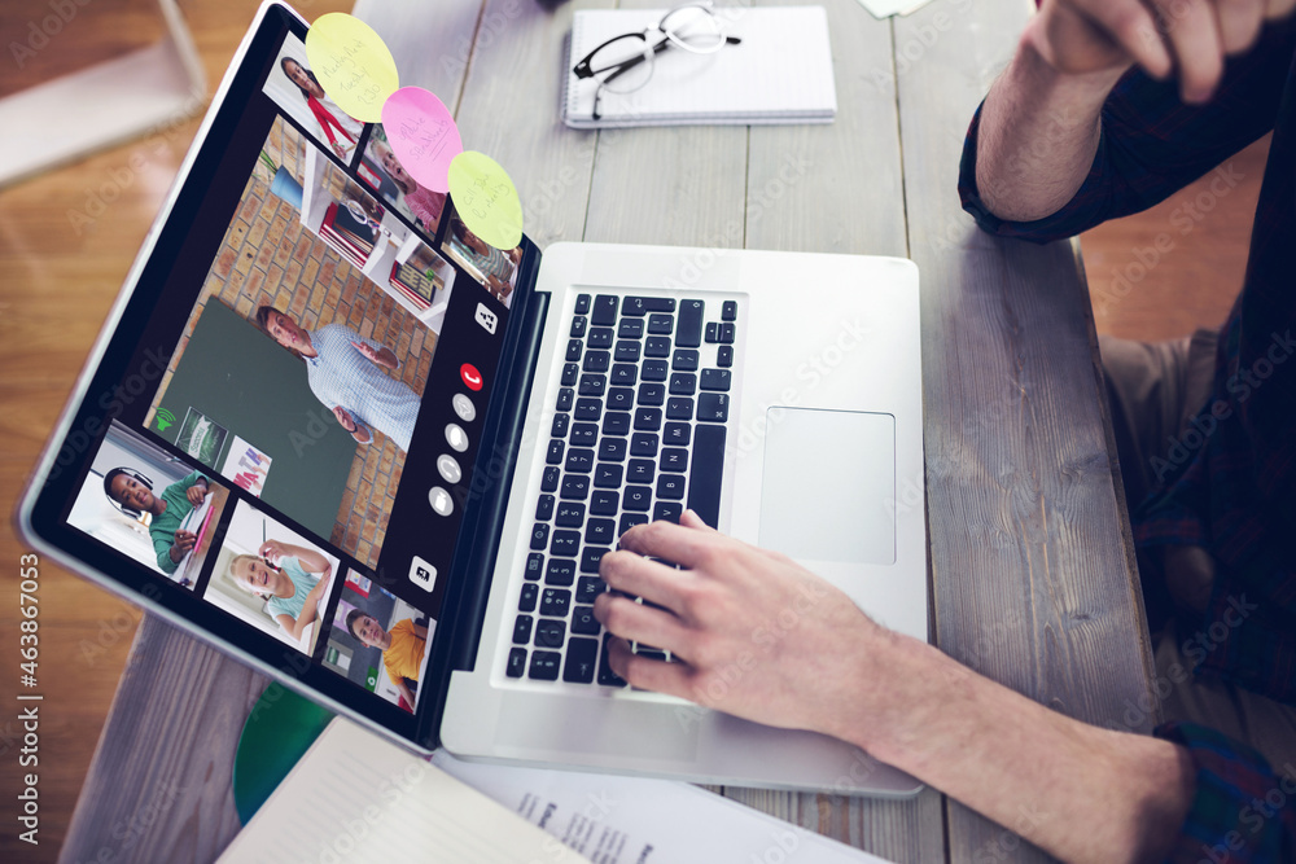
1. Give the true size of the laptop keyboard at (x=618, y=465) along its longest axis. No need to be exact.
Around 0.27 meters.
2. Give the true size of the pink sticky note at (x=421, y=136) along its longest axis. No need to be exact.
Around 0.07 meters.
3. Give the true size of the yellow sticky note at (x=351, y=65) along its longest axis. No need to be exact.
Around 0.07 meters.
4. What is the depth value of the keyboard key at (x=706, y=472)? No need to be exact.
Around 0.61 meters.
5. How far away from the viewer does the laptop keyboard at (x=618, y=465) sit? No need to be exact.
Around 0.61 meters.
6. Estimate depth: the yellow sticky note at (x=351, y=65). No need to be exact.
Around 0.56 meters.
